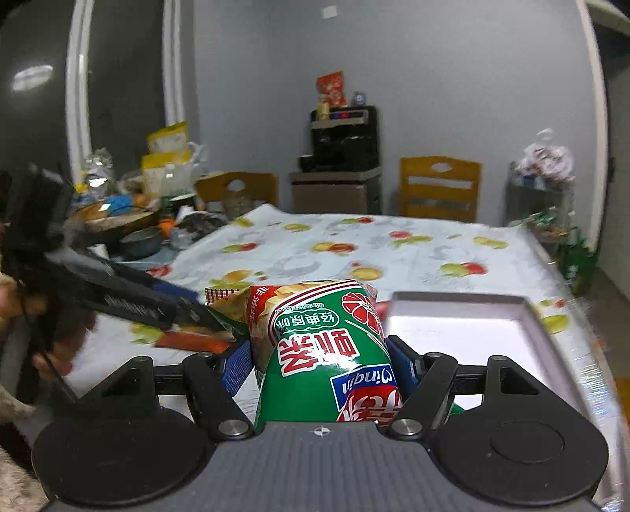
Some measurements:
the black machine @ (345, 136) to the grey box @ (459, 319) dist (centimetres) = 137.2
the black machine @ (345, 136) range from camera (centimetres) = 147.4
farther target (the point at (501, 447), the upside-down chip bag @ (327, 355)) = upside-down chip bag @ (327, 355)
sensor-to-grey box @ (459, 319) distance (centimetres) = 35.4
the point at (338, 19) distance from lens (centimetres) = 127.9
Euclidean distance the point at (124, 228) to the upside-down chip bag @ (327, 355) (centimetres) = 87.3
